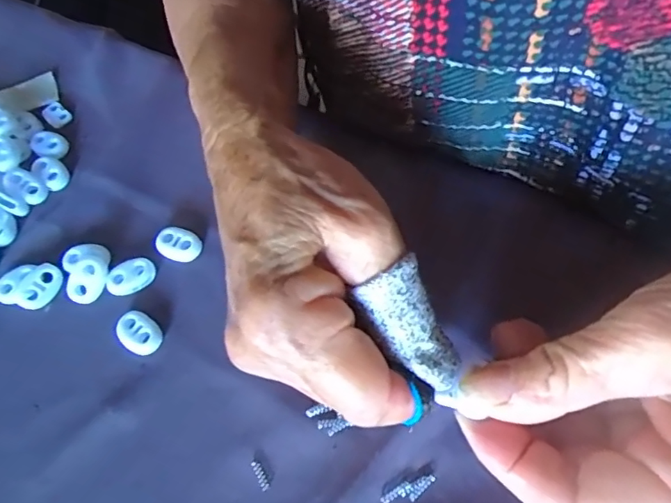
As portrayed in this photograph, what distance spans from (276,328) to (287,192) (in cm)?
4.3

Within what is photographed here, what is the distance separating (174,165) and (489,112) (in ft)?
0.528

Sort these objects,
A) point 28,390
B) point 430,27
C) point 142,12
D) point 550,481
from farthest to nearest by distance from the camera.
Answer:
point 142,12 > point 28,390 > point 430,27 > point 550,481

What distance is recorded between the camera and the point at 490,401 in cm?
16.0

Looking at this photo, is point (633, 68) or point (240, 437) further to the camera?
point (240, 437)

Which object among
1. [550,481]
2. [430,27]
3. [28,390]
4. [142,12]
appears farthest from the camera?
[142,12]

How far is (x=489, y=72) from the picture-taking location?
18.8 cm

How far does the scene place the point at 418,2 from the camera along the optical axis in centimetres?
18.0

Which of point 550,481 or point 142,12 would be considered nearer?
point 550,481

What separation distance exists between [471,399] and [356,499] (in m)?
0.059

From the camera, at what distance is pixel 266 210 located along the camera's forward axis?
0.158m

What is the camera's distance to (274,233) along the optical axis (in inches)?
6.07

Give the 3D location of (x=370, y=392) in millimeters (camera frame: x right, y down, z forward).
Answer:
(10, 42, 153)

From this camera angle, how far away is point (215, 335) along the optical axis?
227 millimetres

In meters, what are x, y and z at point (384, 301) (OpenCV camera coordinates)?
(0.015, 0.016, 0.159)

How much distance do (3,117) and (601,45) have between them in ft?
0.948

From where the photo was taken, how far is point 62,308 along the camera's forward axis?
0.238 meters

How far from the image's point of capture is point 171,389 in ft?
0.710

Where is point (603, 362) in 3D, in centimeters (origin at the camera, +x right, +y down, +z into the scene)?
(7.6, 3.2, 14.9)

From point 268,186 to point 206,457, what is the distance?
11.4cm

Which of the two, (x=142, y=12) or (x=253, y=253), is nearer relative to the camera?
(x=253, y=253)

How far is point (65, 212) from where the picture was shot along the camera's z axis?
25.9 cm

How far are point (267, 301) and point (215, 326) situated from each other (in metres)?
0.094
